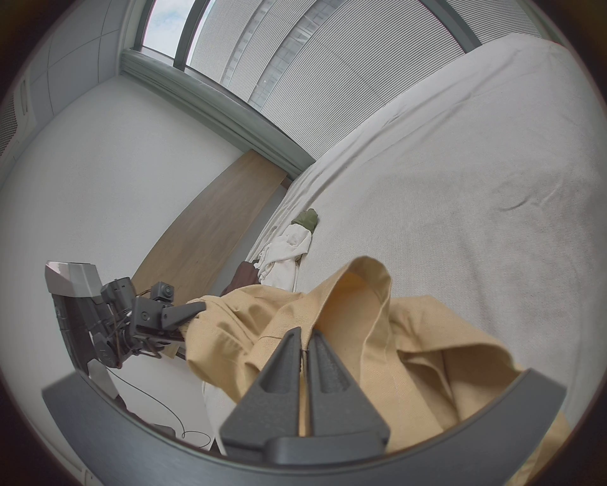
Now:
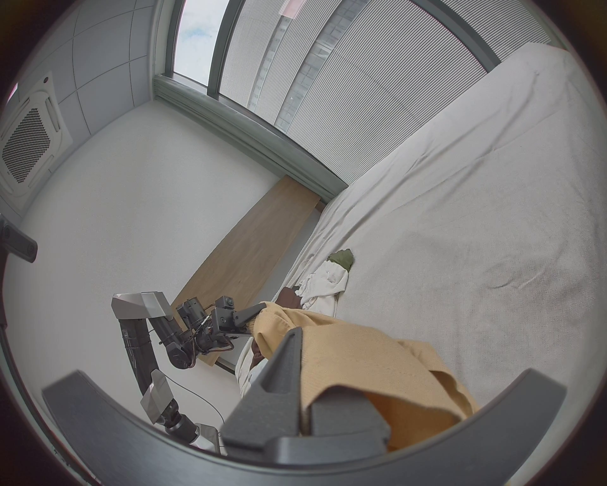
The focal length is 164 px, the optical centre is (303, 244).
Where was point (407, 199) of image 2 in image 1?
[379, 151]
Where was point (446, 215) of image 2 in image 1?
[426, 152]
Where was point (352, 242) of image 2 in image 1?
[317, 204]
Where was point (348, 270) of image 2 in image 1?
[312, 230]
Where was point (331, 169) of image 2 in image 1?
[299, 143]
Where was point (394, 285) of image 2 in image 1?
[368, 233]
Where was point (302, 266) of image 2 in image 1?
[264, 241]
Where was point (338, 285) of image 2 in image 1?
[300, 247]
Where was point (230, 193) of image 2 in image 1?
[189, 167]
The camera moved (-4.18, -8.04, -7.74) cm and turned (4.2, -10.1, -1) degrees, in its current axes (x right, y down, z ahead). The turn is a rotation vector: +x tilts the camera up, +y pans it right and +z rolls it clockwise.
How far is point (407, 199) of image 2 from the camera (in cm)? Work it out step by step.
In image 1: (379, 151)
Lens distortion: too large to triangulate
Depth by eye: about 42.6 cm
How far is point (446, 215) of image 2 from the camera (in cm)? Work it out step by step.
In image 1: (426, 152)
Lens distortion: too large to triangulate
Depth by eye: about 26.8 cm
